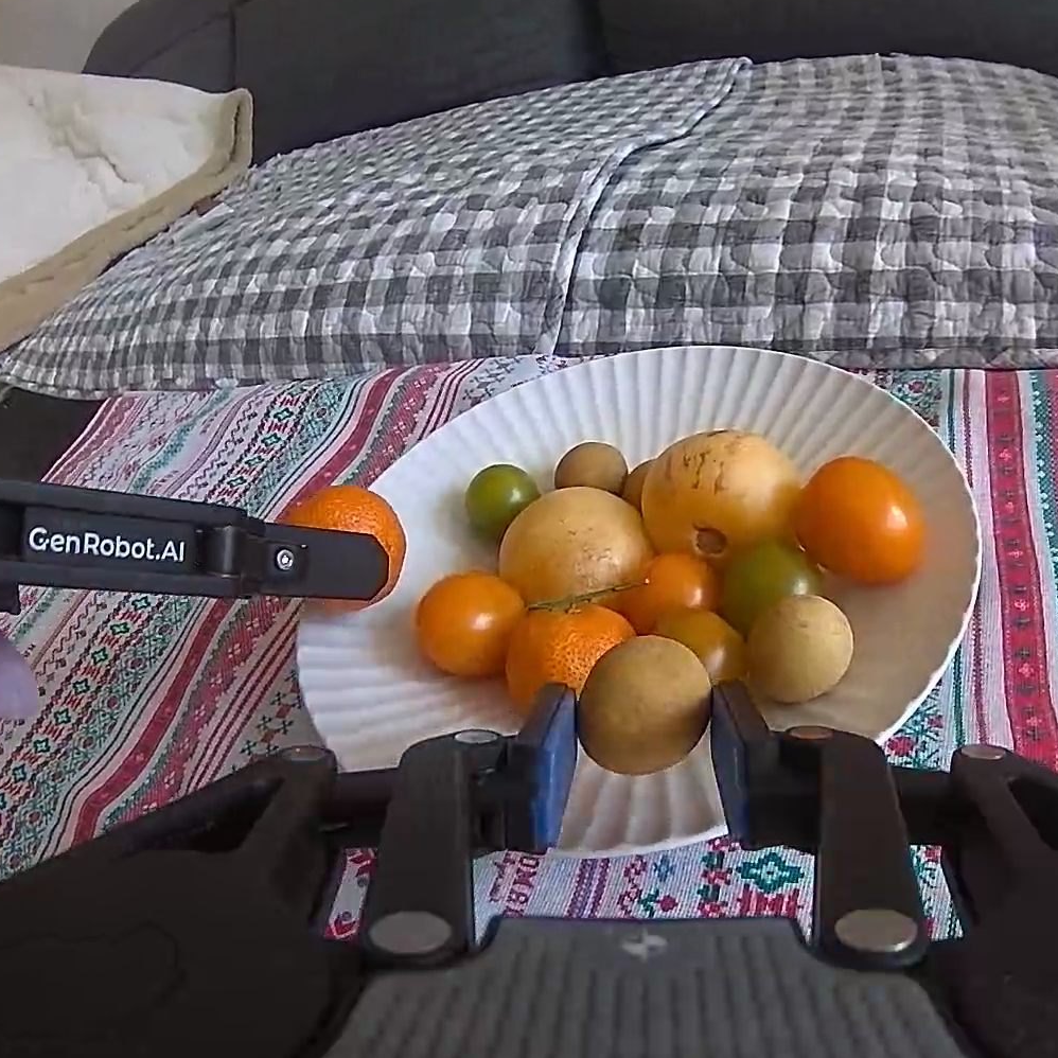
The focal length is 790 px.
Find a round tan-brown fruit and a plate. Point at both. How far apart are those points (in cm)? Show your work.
Round tan-brown fruit: pixel (645, 695), depth ~ 13.3 cm
Plate: pixel (373, 695), depth ~ 21.7 cm
Gap in the image plane ~ 8.1 cm
Depth gap = 21.7 - 13.3 = 8.4 cm
Straight-line distance = sqrt(gap in the image plane**2 + depth gap**2) = sqrt(8.1**2 + 8.4**2) = 11.7 cm
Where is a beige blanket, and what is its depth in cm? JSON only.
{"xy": [14, 183], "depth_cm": 83.9}
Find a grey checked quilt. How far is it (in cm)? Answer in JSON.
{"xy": [862, 212], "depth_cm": 35.1}
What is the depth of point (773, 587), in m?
0.205
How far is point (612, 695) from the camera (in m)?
0.134
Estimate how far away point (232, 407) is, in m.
0.437
